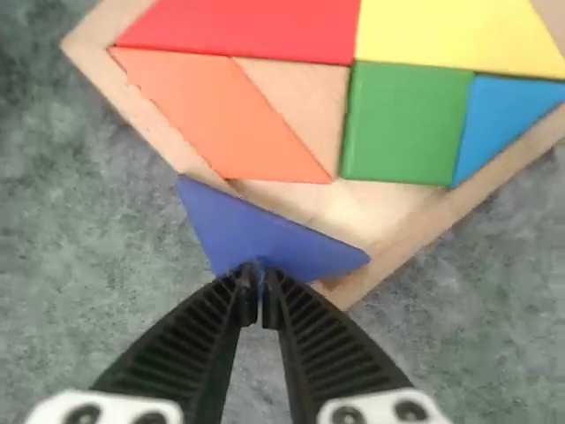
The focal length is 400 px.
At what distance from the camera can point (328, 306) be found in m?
0.105

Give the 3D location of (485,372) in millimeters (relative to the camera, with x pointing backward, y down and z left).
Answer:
(-157, 65, -81)

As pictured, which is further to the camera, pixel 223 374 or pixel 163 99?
pixel 163 99

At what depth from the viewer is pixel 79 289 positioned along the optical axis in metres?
0.140

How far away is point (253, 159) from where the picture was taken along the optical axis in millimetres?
122

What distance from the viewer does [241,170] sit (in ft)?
0.402

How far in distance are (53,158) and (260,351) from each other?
98 millimetres

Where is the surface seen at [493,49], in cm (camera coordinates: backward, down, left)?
(-11.7, -4.6, -6.3)

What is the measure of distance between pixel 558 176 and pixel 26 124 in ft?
0.583

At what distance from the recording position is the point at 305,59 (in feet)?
0.375

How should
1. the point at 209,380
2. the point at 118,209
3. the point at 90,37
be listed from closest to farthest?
the point at 209,380 < the point at 90,37 < the point at 118,209

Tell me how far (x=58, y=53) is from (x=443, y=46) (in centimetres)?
11.4

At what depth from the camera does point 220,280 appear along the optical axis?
112mm

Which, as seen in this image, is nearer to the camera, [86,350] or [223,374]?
[223,374]

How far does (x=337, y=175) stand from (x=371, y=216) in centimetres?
2.2

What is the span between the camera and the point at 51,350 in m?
0.145

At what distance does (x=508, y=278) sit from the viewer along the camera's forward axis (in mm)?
149

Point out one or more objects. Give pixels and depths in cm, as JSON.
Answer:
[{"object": "purple triangle", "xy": [255, 235], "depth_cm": 12.1}, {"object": "red triangle", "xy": [255, 26], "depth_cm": 11.2}, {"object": "blue triangle", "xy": [508, 110], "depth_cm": 12.4}, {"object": "green square", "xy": [402, 123], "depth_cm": 12.0}, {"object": "square wooden tray", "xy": [415, 242], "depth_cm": 13.5}, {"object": "yellow triangle", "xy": [441, 30], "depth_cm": 11.5}]
